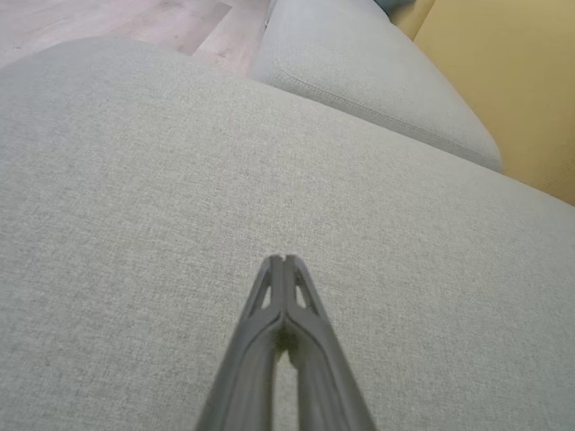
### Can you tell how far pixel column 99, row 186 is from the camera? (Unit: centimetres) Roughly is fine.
21 cm

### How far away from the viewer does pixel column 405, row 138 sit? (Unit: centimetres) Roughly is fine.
47 cm

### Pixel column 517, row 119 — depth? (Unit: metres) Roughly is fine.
0.78 m

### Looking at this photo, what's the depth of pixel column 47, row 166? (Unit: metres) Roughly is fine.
0.21 m

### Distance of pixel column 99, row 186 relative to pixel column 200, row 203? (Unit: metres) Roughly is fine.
0.06 m

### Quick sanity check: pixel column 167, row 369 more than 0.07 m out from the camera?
yes

